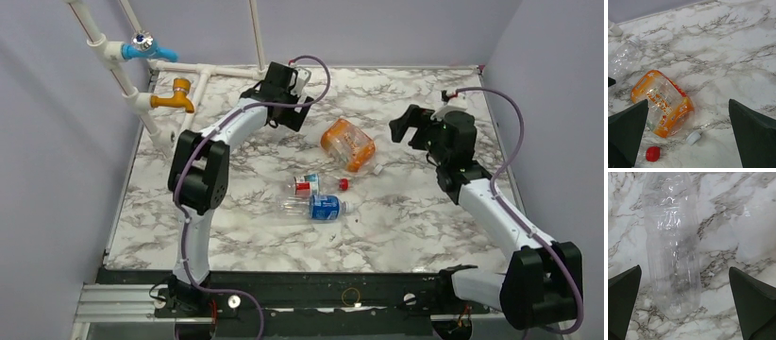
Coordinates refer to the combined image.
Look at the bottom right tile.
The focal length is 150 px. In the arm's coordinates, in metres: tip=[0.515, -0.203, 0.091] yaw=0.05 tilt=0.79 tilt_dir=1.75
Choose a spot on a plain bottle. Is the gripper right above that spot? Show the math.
Plain bottle: at (671, 245)
Spot straight below the gripper: (693, 259)
Offset right in the image ≈ -0.032 m
Offset up in the image ≈ 0.020 m
Image right, in the arm's axes = (cos(yaw), sin(yaw)) = (cos(0.05), sin(0.05)) = (0.999, 0.050)
Image up, in the arm's axes = (-sin(yaw), cos(yaw)) = (-0.050, 0.999)
Move = offset right × image right + offset up × image up = -0.032 × (0.999, 0.050) + 0.020 × (-0.050, 0.999) = (-0.033, 0.018) m
Target = tip + move = (0.515, -0.203) + (-0.033, 0.018) = (0.482, -0.185) m
Length of the move = √((-0.033)² + 0.018²) = 0.038 m
Lined up (within 0.02 m)? 0.038 ≥ 0.02, so no
